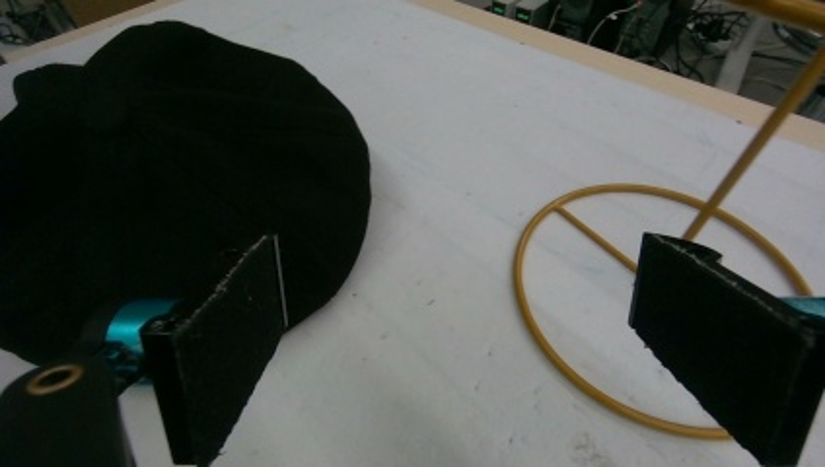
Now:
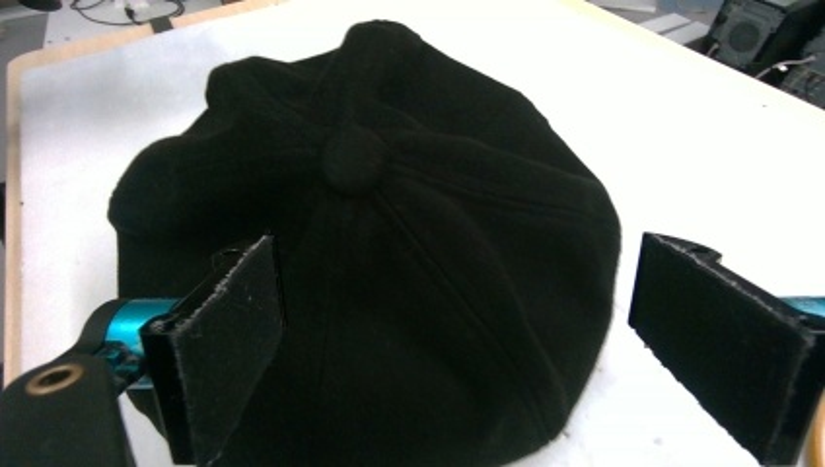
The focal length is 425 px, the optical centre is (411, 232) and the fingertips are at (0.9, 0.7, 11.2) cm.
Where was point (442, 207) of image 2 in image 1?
[187, 137]
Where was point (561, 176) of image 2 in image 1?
[299, 108]
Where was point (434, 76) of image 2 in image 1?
[217, 57]
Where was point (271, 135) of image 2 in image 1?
[44, 106]
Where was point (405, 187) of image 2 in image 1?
[153, 126]
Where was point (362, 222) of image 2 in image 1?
[126, 154]
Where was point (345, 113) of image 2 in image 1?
[99, 84]
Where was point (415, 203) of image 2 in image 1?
[163, 136]
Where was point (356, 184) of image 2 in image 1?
[109, 127]
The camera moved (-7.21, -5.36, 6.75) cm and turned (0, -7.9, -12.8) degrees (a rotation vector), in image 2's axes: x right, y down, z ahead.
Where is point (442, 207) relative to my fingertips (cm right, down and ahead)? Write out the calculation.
Match in image 1: (187, 137)
Lens distortion: small
With the camera's turn undone = (187, 137) rotated by (0, 7.9, 12.8) degrees = (281, 104)
Parallax in x = 281 − 442 = -161 px
Pixels from centre = 281 − 411 = -130 px
Depth = (focal length × move right − pixels from centre × move ahead) ÷ parallax = (425 × (-7.21) − (-130) × 6.75) ÷ (-161) = (-3064.25 − (-877.5)) ÷ (-161) = -2186.75 ÷ (-161) = 13.6 cm
Right of the camera = (x − centre x) × depth ÷ focal length = (442 − 411) × 13.6 ÷ 425 = 1.0 cm
Down from the camera = (y − centre y) × depth ÷ focal length = (207 − 232) × 13.6 ÷ 425 = -0.8 cm
From the fingertips = (right, down, depth) − fingertips = (1.0, -0.8, 13.6) − (0.9, 0.7, 11.2) = (0.1, -1.5, 2.4) cm
Between the fingers? no
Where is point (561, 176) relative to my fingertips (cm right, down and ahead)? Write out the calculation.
Match in image 1: (299, 108)
Lens distortion: small
With the camera's turn undone = (299, 108) rotated by (0, 7.9, 12.8) degrees = (389, 96)
Parallax in x = 389 − 561 = -172 px
Pixels from centre = 389 − 411 = -22 px
Depth = (focal length × move right − pixels from centre × move ahead) ÷ parallax = (425 × (-7.21) − (-22) × 6.75) ÷ (-172) = (-3064.25 − (-148.5)) ÷ (-172) = -2915.75 ÷ (-172) = 17.0 cm
Right of the camera = (x − centre x) × depth ÷ focal length = (561 − 411) × 17.0 ÷ 425 = 6.0 cm
Down from the camera = (y − centre y) × depth ÷ focal length = (176 − 232) × 17.0 ÷ 425 = -2.2 cm
From the fingertips = (right, down, depth) − fingertips = (6.0, -2.2, 17.0) − (0.9, 0.7, 11.2) = (5.1, -2.9, 5.8) cm
Between the fingers? no
